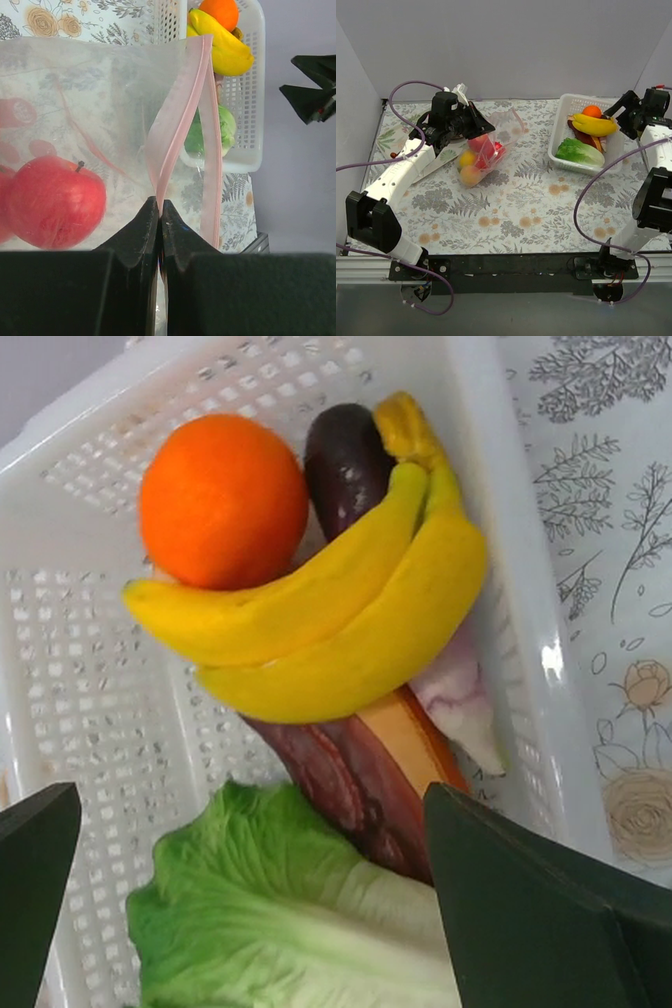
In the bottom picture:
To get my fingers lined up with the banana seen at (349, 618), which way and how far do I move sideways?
right by 3.4 cm
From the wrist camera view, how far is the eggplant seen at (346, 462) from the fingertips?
16.2 cm
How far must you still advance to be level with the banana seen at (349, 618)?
8.2 cm
